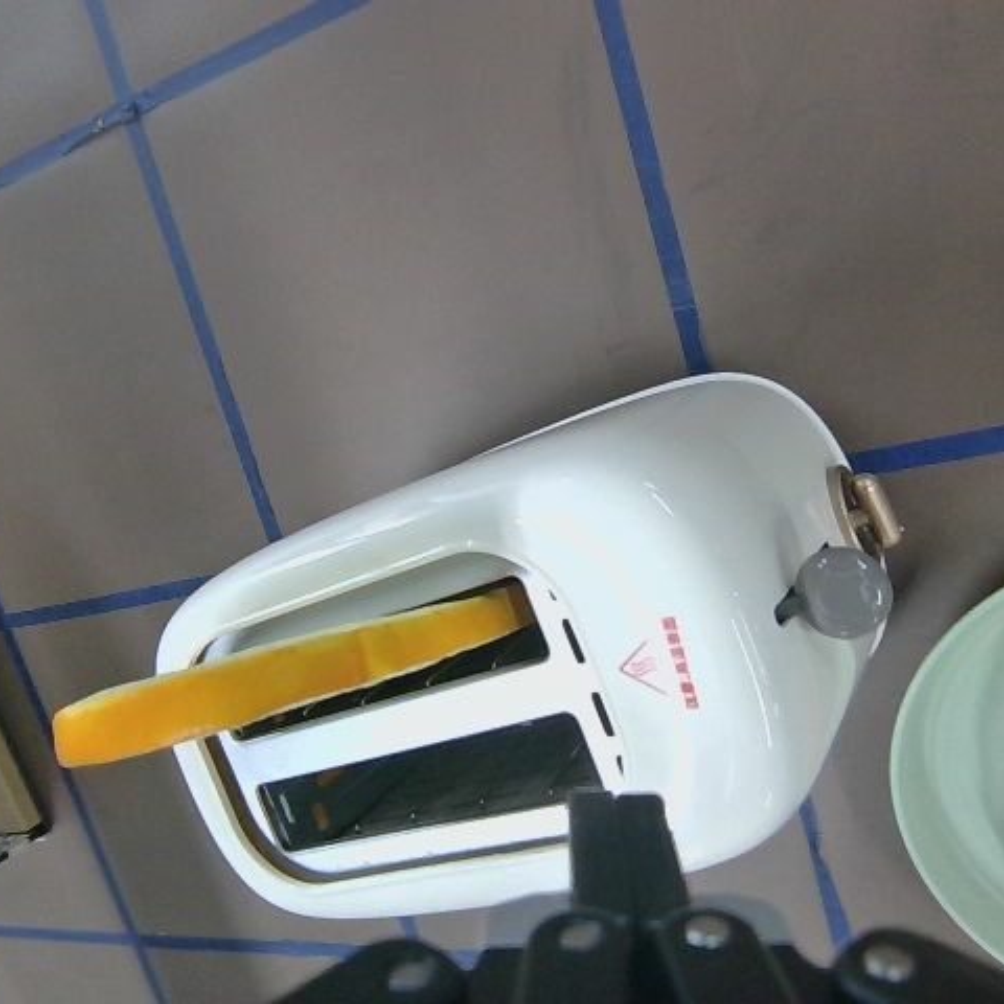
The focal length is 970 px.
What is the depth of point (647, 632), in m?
0.25
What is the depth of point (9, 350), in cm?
54.8
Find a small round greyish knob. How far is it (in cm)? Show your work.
Location: (839, 595)
Edge pixels: (797, 580), (890, 605)
Span in the image = √((890 - 797)² + (605 - 580)²) = 96 px
Actual span ≈ 2.4 cm
Depth = focal length · actual span / span in the image = 970 · 2.4 / 96 = 24.2 cm
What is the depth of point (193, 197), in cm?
46.9
